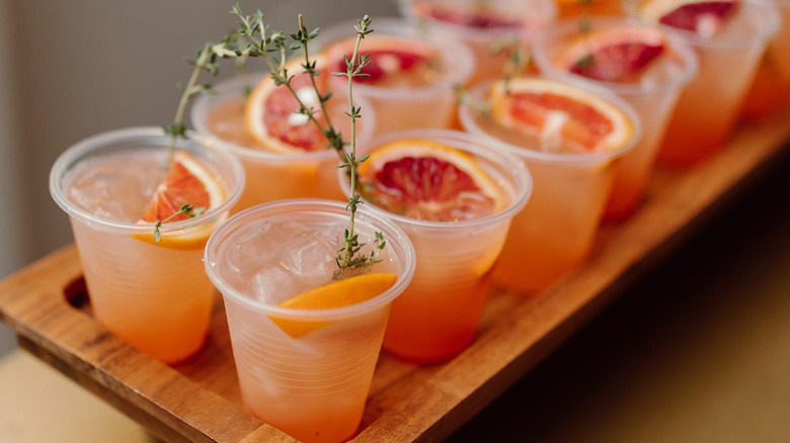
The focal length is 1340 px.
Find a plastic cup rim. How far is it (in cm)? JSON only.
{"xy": [312, 208], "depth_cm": 47.0}
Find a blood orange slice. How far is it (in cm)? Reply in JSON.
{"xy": [428, 182], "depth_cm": 50.0}
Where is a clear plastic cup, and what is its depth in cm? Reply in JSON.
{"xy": [141, 267], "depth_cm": 46.9}
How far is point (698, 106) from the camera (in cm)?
63.6
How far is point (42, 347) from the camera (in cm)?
49.6
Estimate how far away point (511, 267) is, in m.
0.549
